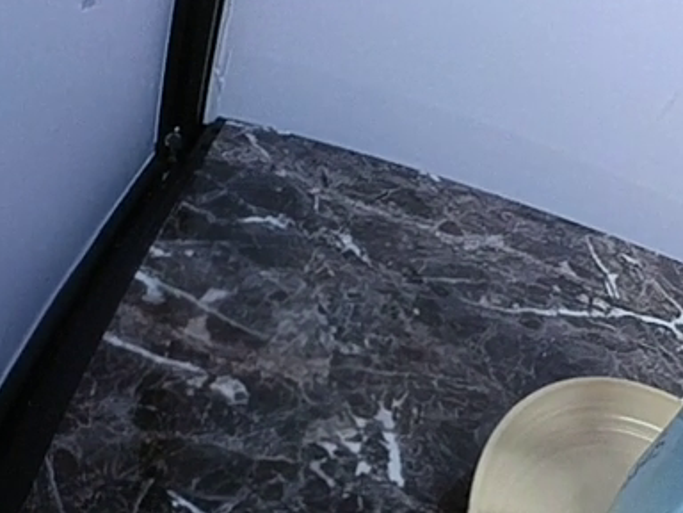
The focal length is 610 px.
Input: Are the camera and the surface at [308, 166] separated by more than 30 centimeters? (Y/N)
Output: Y
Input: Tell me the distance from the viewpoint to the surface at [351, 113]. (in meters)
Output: roughly 0.461 meters
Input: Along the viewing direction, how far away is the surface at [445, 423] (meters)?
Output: roughly 0.262 meters
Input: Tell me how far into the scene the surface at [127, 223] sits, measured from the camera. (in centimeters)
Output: roughly 37.5 centimeters
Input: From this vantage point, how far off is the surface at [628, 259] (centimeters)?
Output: roughly 43.4 centimeters
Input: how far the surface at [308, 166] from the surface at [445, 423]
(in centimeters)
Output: roughly 20.7 centimeters
